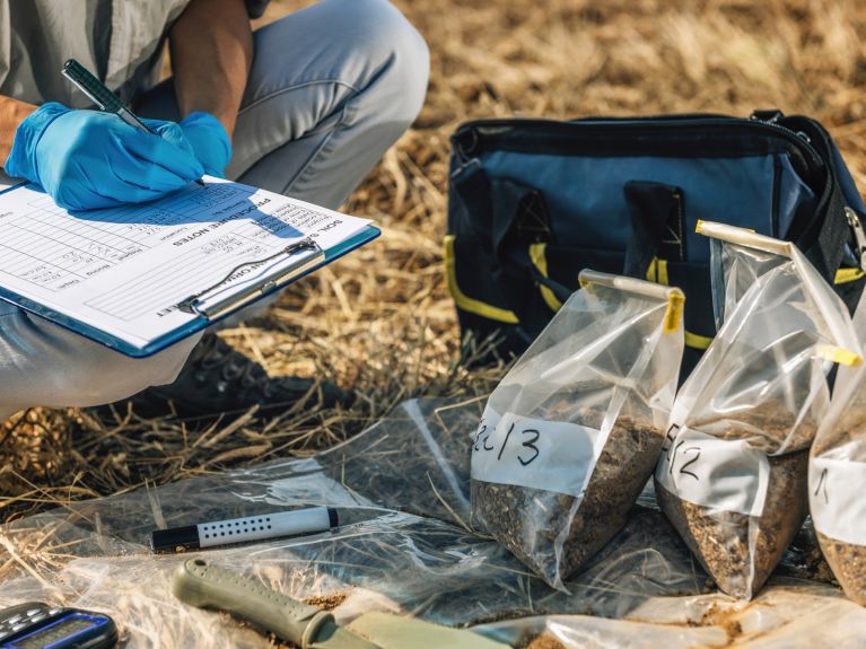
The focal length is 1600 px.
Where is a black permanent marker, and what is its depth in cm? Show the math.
Pixel: (245, 529)
Edges: (150, 541), (338, 518)
Span in pixels = sqrt((338 - 150)**2 + (541 - 518)**2) = 189 px
True span ~ 14.6 cm
Distance from the camera = focal length * true span / span in pixels = 1600 * 14.6 / 189 = 123.6 cm
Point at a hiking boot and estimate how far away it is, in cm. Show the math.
Pixel: (230, 387)
Edges: (115, 403), (348, 394)
Span in pixels = sqrt((348 - 115)**2 + (403 - 394)**2) = 233 px
True span ~ 22.1 cm
Distance from the camera = focal length * true span / span in pixels = 1600 * 22.1 / 233 = 151.8 cm
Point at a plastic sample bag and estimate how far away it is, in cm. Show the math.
Pixel: (753, 410)
Edges: (723, 589), (784, 244)
Span in pixels = sqrt((784 - 723)**2 + (589 - 244)**2) = 350 px
True span ~ 25.0 cm
Distance from the camera = focal length * true span / span in pixels = 1600 * 25.0 / 350 = 114.3 cm
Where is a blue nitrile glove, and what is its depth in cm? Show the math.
Pixel: (99, 157)
Edges: (11, 150), (203, 168)
Span in pixels = sqrt((203 - 11)**2 + (168 - 150)**2) = 193 px
True span ~ 14.9 cm
Distance from the camera = focal length * true span / span in pixels = 1600 * 14.9 / 193 = 123.5 cm
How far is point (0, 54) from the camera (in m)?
1.33
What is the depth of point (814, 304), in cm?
113.8
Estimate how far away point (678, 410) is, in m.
1.18
